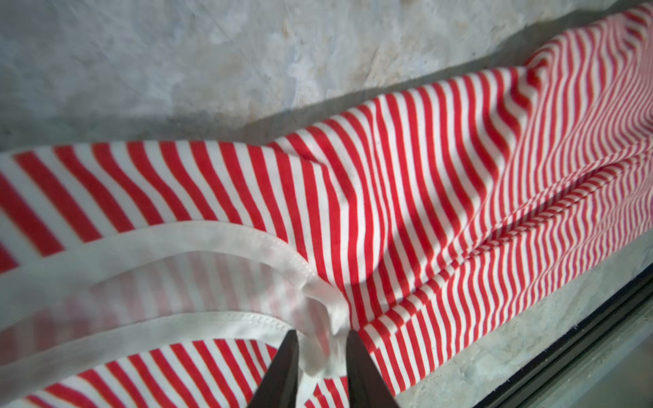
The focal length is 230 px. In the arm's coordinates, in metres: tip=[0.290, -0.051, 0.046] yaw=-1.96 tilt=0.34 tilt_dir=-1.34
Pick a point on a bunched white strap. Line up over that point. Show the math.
Bunched white strap: pixel (218, 235)
Going straight down, the gripper lands at: (307, 303)
Gap right in the image ≈ -0.037 m
Gap up in the image ≈ 0.039 m
Image right, in the arm's axes = (cos(yaw), sin(yaw)) = (cos(-1.96), sin(-1.96)) = (-0.379, -0.925)
Image up, in the arm's axes = (-sin(yaw), cos(yaw)) = (0.925, -0.379)
Move = gap right × image right + gap up × image up = -0.037 × (-0.379, -0.925) + 0.039 × (0.925, -0.379) = (0.050, 0.019) m
Target = tip + move = (0.290, -0.051) + (0.050, 0.019) = (0.340, -0.032) m
Length of the move = √(0.050² + 0.019²) = 0.053 m
Lined up before the move (within 0.02 m)? 0.053 ≥ 0.02, so no
